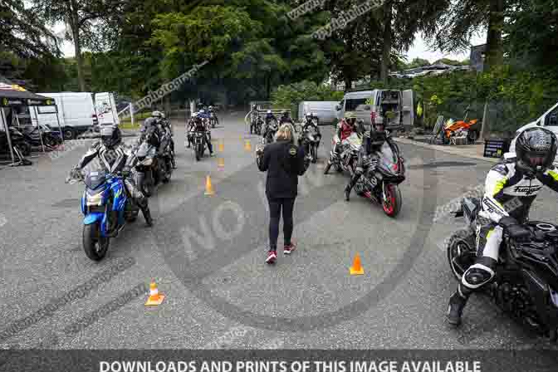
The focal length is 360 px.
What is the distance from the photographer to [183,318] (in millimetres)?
3428

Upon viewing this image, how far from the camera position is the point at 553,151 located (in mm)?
2688

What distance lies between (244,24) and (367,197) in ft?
94.7

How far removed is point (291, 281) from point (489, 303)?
2.01m

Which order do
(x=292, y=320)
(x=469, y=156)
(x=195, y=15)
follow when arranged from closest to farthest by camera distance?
(x=292, y=320) → (x=469, y=156) → (x=195, y=15)

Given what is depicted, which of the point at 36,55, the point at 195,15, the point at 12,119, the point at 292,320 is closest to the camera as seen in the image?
the point at 292,320

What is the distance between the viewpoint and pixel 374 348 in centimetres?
293

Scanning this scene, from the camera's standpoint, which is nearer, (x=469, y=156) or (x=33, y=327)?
(x=33, y=327)

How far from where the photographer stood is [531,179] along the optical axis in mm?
3108

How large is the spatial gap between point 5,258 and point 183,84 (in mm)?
34459

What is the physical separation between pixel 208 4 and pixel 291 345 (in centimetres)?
3556

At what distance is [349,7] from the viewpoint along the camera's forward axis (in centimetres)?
3420

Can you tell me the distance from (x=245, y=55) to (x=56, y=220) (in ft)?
89.1

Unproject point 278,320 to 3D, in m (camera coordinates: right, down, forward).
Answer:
(0.00, 1.24, 3.34)

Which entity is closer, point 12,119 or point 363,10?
point 12,119

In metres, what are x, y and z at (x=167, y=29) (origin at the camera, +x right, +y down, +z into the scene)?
(-10.05, -14.17, 32.54)

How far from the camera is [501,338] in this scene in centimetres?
297

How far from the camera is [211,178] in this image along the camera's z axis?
9.65 meters

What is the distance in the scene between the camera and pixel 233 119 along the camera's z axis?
1272 inches

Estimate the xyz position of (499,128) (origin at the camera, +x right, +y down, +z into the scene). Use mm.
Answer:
(9576, -2510, 15215)

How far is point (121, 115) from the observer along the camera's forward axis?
30781mm

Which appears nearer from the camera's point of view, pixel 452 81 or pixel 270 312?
pixel 270 312

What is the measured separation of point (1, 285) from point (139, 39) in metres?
38.9
